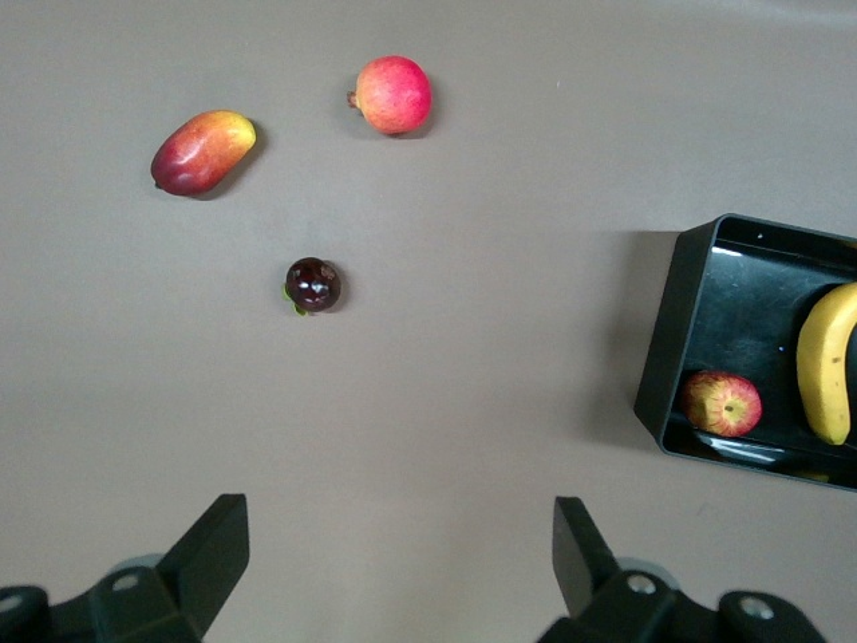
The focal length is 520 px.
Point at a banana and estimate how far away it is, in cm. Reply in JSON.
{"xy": [828, 327], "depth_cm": 56.1}
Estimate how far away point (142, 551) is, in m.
0.654
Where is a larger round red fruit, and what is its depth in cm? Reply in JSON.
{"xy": [391, 94], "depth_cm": 51.4}
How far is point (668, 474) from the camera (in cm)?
62.1
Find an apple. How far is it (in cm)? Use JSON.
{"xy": [721, 402], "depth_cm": 54.2}
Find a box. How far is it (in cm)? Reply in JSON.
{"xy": [747, 277], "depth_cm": 59.2}
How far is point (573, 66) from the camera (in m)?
0.570
